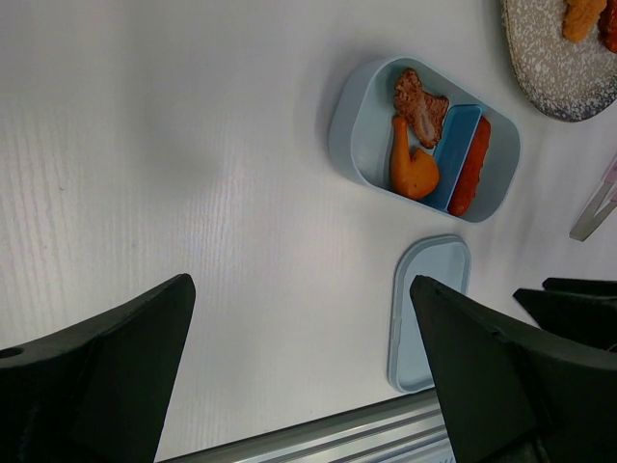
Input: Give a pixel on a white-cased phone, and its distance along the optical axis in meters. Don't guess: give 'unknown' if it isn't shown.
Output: unknown
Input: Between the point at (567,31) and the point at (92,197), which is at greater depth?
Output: the point at (567,31)
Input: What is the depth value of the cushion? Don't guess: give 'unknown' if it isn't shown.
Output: unknown
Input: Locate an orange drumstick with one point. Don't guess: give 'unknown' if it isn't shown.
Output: (413,169)
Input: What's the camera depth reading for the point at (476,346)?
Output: 0.096 metres
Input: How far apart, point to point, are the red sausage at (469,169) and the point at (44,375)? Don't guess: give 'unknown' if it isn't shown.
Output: 0.350 metres
